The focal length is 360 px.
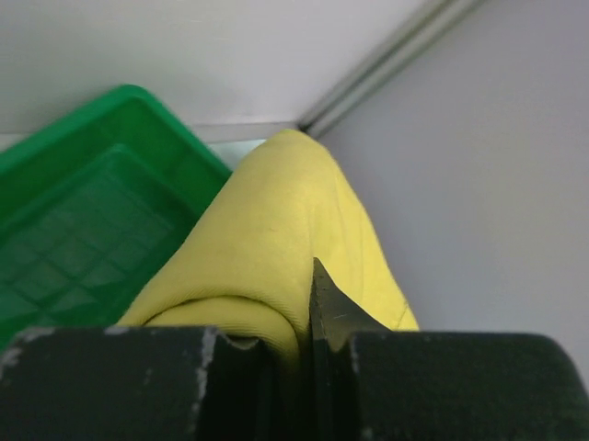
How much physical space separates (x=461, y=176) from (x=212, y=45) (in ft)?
0.939

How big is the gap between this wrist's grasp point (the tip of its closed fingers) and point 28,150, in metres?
0.183

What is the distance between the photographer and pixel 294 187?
0.136m

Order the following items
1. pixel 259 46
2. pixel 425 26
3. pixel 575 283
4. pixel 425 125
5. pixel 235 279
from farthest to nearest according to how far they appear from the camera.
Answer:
pixel 425 125 → pixel 425 26 → pixel 575 283 → pixel 259 46 → pixel 235 279

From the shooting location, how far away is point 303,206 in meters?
0.134

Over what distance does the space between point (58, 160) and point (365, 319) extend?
0.248m

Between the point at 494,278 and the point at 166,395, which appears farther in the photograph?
the point at 494,278

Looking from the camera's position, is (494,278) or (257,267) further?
(494,278)

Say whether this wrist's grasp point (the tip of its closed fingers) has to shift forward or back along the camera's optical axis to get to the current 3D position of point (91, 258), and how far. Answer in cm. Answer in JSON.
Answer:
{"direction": "forward", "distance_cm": 11.7}

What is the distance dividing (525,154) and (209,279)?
368 millimetres

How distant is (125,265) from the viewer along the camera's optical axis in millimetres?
279

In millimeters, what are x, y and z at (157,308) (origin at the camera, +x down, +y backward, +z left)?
(19, -79, 31)

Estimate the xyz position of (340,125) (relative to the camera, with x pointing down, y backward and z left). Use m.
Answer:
(-0.132, -0.486, -0.057)

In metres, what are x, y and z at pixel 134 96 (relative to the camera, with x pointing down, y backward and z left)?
(-0.095, -0.268, 0.123)

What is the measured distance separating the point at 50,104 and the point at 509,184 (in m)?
0.415

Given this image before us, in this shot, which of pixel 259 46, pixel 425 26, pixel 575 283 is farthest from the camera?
pixel 425 26

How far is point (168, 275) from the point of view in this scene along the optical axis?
3.41 inches

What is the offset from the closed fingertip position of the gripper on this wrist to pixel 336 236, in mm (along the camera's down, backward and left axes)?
(-10, -23, -19)

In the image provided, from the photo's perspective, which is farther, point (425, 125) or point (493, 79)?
point (425, 125)

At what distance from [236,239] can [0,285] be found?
0.221 metres

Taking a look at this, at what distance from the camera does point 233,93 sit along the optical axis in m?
0.367

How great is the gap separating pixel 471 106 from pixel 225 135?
10.48 inches

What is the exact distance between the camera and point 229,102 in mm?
378

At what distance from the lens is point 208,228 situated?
104 mm

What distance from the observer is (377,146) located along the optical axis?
0.456 meters

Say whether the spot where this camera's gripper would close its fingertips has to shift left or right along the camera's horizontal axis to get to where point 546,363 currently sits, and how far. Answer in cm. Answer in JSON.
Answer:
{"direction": "right", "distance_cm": 2.4}

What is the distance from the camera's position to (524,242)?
364 mm
